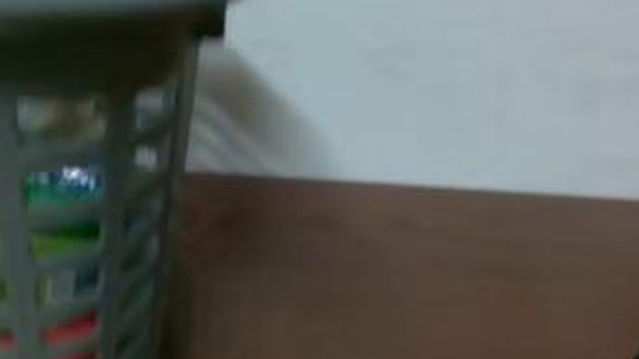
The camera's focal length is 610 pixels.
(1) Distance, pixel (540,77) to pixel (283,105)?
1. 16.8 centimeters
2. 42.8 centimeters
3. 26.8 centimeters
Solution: 3
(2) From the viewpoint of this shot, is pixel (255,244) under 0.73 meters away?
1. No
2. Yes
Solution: 2
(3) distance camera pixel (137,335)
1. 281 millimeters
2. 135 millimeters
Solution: 1
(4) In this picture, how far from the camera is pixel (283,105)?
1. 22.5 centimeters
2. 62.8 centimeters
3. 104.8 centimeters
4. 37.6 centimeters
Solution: 2
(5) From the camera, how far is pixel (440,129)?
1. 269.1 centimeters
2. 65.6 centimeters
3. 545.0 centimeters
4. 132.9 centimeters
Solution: 2
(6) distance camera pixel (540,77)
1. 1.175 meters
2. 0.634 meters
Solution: 2
